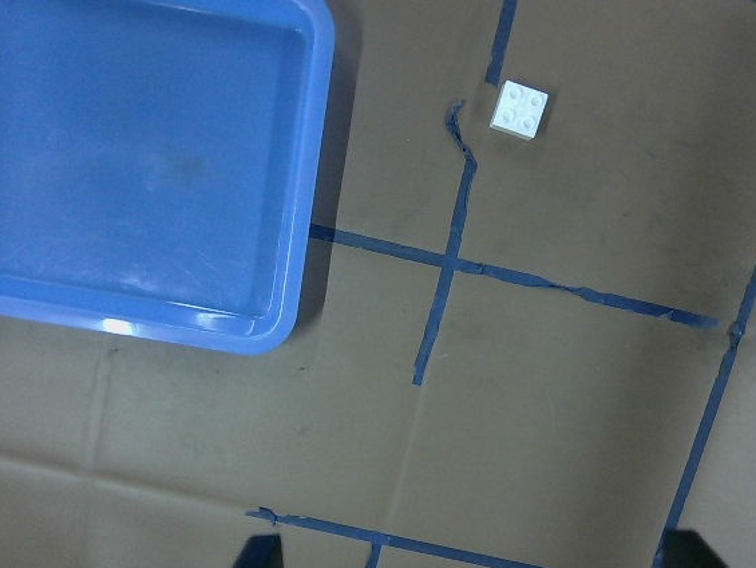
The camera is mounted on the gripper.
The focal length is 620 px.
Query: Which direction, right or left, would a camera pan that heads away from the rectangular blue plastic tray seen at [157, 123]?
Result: Right
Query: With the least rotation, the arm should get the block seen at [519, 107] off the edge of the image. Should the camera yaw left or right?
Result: Left
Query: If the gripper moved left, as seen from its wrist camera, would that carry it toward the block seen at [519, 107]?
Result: No
